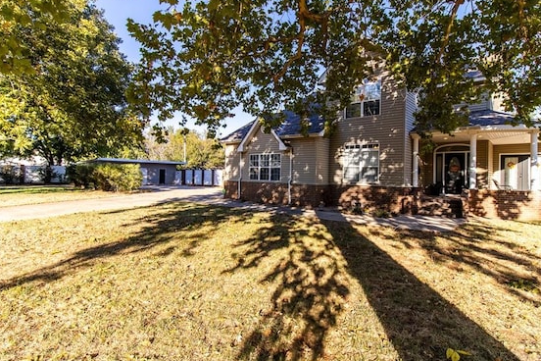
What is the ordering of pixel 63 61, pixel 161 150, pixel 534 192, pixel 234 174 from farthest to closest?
pixel 161 150 → pixel 234 174 → pixel 63 61 → pixel 534 192

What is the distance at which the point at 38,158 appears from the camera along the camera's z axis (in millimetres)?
35398

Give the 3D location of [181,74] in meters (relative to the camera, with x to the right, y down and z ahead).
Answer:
(-1.82, -2.21, 5.68)

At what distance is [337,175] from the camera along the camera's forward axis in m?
13.4

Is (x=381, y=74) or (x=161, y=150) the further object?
(x=161, y=150)

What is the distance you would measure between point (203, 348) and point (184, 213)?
899 cm

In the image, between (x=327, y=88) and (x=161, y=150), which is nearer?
(x=327, y=88)

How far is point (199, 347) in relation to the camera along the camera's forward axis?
285cm

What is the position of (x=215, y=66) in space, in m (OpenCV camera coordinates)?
(-1.21, -2.54, 6.04)

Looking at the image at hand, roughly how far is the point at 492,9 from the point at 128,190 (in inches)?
878

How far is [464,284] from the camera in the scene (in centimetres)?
417

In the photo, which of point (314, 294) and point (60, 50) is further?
point (60, 50)

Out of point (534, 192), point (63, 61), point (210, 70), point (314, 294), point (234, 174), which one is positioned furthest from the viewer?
point (234, 174)

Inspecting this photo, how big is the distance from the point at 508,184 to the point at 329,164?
8657 mm

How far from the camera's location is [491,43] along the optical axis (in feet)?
21.5

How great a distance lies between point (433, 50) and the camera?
684cm

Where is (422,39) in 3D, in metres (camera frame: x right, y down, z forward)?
(3.91, -3.60, 6.67)

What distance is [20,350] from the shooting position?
287cm

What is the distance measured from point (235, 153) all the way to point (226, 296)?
13672mm

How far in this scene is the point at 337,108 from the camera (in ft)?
30.8

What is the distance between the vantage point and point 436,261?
522cm

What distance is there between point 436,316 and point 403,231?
4.95 meters

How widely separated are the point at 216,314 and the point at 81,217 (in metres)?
9.16
